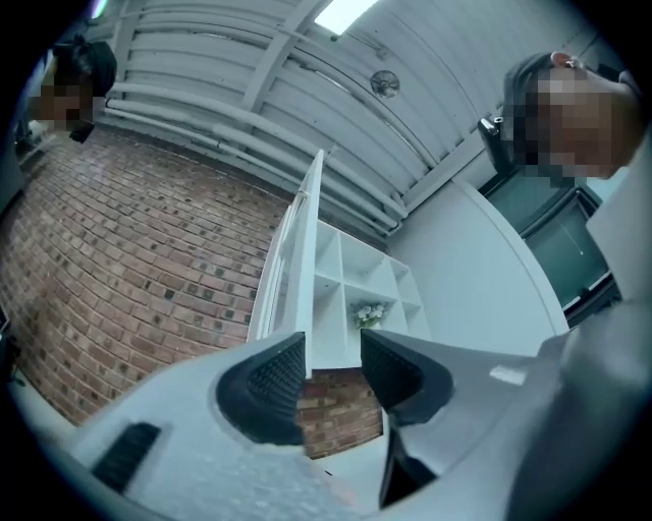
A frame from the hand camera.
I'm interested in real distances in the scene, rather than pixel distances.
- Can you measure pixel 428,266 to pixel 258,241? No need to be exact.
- 1398 mm
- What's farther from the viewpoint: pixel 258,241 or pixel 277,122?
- pixel 277,122
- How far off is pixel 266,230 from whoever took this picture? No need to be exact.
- 924 mm
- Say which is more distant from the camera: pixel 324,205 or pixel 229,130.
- pixel 324,205
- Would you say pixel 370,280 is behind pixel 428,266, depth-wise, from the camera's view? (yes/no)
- no
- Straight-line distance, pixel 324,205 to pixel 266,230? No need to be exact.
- 676 mm
